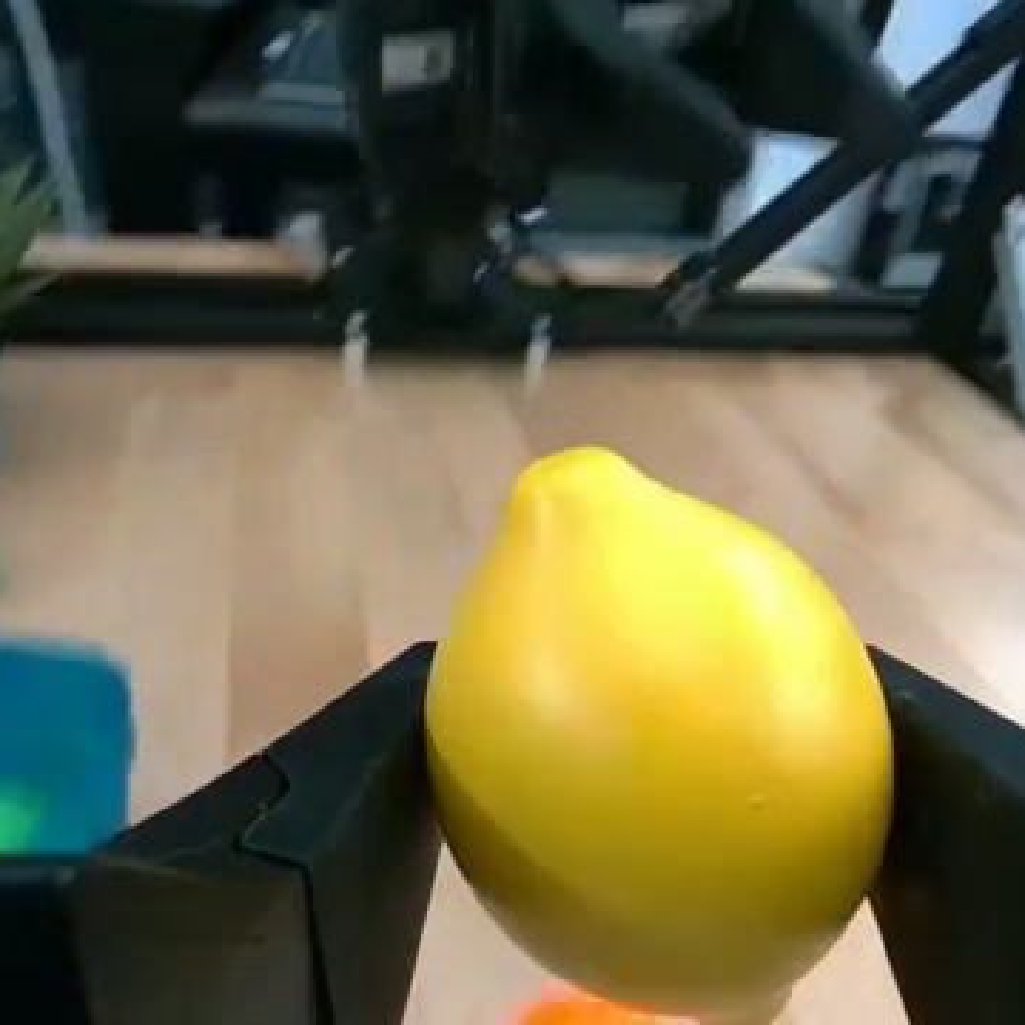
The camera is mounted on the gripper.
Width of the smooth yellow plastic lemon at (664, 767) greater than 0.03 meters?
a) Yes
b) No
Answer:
a) Yes
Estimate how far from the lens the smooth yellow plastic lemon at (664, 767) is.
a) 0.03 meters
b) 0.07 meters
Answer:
b) 0.07 meters
